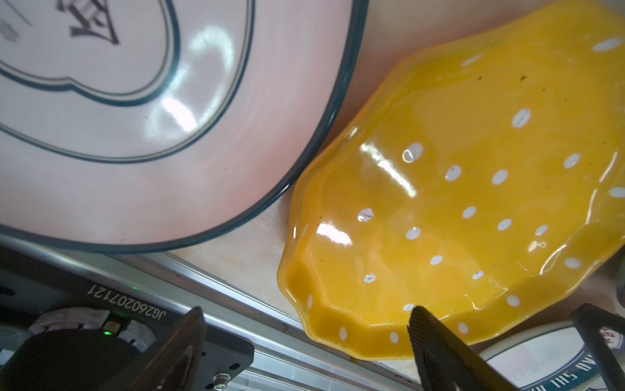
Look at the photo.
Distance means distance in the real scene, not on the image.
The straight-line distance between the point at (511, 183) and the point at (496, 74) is 5.8 centimetres.
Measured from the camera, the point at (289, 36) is 7.5 centimetres away.
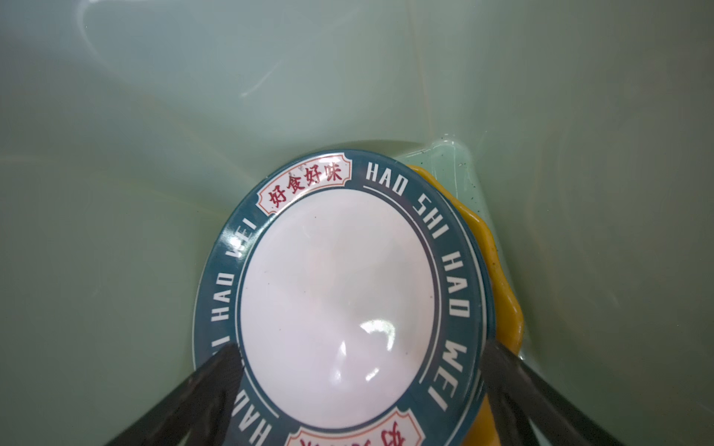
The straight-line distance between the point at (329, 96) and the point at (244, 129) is 6.5 centimetres.
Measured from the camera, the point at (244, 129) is 17.3 centimetres away.
